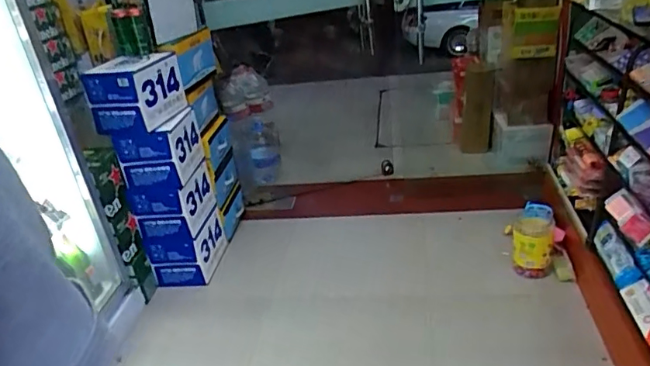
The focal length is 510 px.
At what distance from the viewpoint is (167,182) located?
182.3cm

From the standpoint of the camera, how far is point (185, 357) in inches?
68.21

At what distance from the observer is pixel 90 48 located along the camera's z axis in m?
1.93

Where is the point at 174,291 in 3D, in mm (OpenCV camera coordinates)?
(-603, 432, 2051)

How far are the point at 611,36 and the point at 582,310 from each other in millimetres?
867

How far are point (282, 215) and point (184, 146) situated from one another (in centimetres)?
75.3

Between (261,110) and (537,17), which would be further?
(261,110)

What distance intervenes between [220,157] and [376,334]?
3.076ft

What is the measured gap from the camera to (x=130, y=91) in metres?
1.64

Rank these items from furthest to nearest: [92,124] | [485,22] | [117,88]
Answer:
[485,22] → [92,124] → [117,88]

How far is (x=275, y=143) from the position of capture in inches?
107.14

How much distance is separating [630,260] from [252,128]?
173.1cm

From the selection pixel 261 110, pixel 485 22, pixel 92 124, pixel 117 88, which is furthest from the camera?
pixel 261 110

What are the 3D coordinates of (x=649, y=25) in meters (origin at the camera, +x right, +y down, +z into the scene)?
(0.733, -0.355, 1.160)

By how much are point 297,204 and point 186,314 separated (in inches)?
29.99

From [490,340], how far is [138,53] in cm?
154.4

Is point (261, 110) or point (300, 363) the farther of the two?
point (261, 110)

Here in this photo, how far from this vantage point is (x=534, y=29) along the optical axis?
1959mm

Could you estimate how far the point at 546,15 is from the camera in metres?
1.90

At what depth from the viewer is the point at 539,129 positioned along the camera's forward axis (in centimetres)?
227.9

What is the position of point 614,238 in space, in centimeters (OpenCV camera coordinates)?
(83.8, 16.1, 148.6)

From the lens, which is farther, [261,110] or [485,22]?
[261,110]

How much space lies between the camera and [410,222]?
86.46 inches
